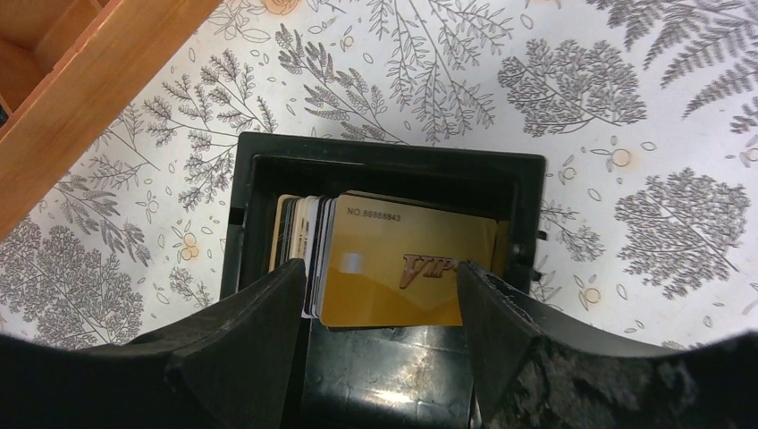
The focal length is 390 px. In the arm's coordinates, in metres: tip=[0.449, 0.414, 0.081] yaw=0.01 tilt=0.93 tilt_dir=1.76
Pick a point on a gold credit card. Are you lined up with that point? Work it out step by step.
Gold credit card: at (401, 243)
Going straight down, the gripper lands at: (390, 262)
Error right in the picture ≈ 0.004 m
Error up in the picture ≈ 0.009 m
Picture right, in the arm's axes = (cos(yaw), sin(yaw)) = (cos(0.01), sin(0.01)) = (1.000, 0.010)
Picture up, in the arm's axes = (-sin(yaw), cos(yaw)) = (-0.010, 1.000)
Move = error right × picture right + error up × picture up = 0.004 × (1.000, 0.010) + 0.009 × (-0.010, 1.000) = (0.004, 0.009) m
New position = tip + move = (0.449, 0.414) + (0.004, 0.009) = (0.453, 0.423) m
Length of the move = √(0.004² + 0.009²) = 0.010 m
Lined up (within 0.02 m)? 0.010 < 0.02, so yes
